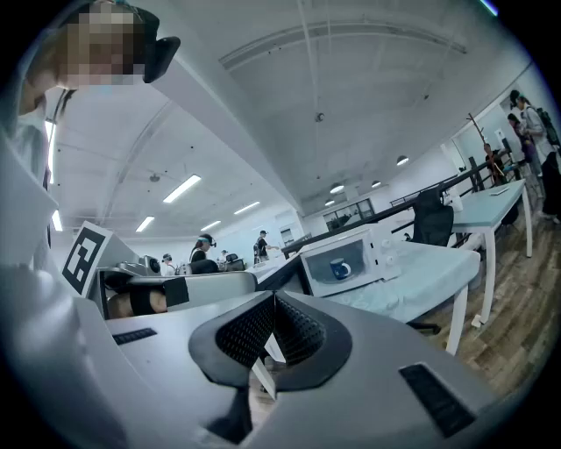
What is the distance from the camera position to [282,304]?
3.59 inches

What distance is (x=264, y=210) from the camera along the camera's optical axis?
543.2cm

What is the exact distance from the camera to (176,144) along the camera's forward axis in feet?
6.432

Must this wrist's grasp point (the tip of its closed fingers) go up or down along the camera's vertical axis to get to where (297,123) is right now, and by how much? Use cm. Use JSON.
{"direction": "up", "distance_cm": 207.7}

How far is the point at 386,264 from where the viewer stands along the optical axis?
46.1cm

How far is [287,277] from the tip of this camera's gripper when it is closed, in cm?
37.0

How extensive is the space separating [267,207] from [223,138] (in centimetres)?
436.1

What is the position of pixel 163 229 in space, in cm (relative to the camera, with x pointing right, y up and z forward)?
(-420.9, -17.4, 395.2)

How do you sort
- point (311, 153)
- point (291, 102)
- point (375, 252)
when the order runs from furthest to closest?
point (311, 153)
point (291, 102)
point (375, 252)

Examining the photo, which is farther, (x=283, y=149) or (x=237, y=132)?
(x=283, y=149)

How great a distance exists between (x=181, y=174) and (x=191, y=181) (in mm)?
826

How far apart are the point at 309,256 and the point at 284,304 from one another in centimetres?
53.5

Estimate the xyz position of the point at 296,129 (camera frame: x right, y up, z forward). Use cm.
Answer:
(36.6, 197.1, 239.7)

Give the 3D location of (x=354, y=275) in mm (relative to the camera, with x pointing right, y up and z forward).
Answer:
(354, -240, 552)

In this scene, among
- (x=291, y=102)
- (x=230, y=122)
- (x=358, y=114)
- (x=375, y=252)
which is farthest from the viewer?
(x=358, y=114)

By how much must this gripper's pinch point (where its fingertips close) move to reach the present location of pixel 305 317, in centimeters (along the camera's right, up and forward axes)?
(2.3, -0.3, -3.6)

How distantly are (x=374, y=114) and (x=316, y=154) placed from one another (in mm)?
1807

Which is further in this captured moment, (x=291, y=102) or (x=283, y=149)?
(x=283, y=149)

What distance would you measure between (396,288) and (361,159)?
4818mm

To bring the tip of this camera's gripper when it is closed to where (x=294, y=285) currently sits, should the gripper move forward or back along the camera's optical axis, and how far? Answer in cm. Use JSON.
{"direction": "forward", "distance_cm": 38.2}

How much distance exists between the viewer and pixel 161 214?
3528 millimetres

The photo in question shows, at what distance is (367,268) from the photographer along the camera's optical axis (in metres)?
0.523

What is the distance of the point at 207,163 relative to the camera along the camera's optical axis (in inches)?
108.19

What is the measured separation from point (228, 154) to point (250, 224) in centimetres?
303.3

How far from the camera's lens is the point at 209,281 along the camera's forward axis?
88 millimetres

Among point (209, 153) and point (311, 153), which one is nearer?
point (209, 153)

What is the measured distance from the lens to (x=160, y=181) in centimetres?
249.7
